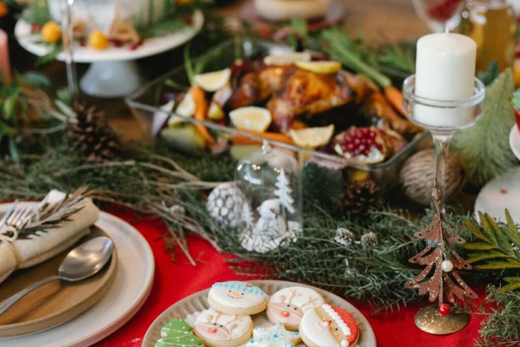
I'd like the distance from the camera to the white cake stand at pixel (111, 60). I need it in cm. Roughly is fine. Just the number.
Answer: 129
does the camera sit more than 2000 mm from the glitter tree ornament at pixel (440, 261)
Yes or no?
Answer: No.
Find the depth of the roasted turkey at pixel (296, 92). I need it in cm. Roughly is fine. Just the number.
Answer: 119
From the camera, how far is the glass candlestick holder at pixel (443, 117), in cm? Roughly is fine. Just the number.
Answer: 101
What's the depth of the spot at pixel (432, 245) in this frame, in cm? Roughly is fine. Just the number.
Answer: 94
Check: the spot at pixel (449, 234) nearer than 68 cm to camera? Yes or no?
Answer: No.
